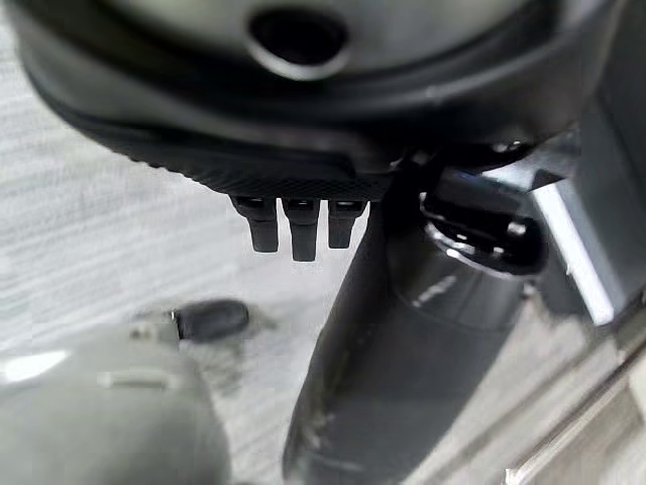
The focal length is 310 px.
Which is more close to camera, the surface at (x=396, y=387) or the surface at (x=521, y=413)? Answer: surface at (x=396, y=387)
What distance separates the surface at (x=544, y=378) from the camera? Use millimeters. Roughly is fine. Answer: 776
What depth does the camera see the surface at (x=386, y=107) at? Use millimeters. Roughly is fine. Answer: 49
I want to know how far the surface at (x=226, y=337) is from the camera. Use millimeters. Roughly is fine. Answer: 580
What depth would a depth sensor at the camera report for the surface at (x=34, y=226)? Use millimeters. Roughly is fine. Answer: 503
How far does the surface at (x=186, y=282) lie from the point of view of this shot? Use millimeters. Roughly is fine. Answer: 568
